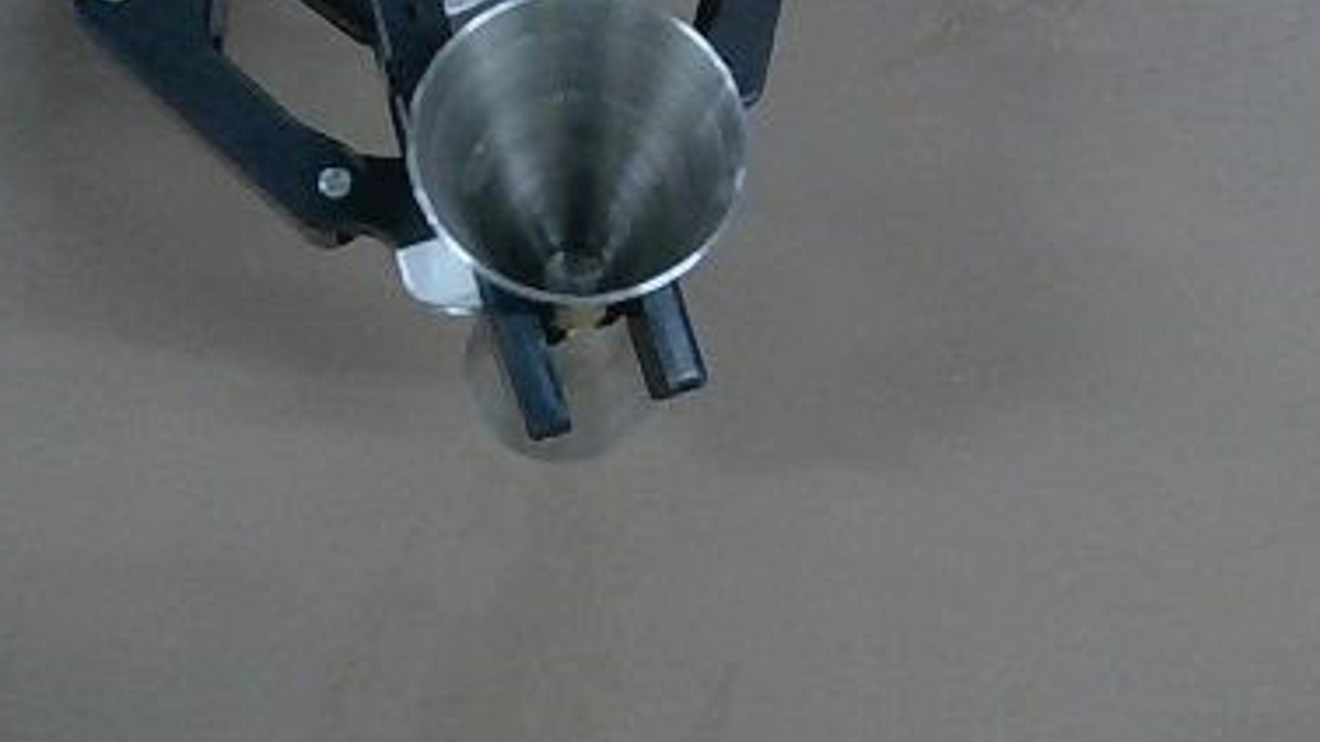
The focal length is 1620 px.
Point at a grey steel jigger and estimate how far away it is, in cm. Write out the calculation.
Location: (579, 120)
Edge pixels: (407, 147), (740, 147)
Span in the image = 740 - 407 = 333 px
Physical span ≈ 4.4 cm
Distance from the camera = focal length * physical span / span in the image = 1620 * 4.4 / 333 = 21.4 cm
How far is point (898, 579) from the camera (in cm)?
40.9
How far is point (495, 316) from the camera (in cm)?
24.4
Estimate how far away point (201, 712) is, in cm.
38.8
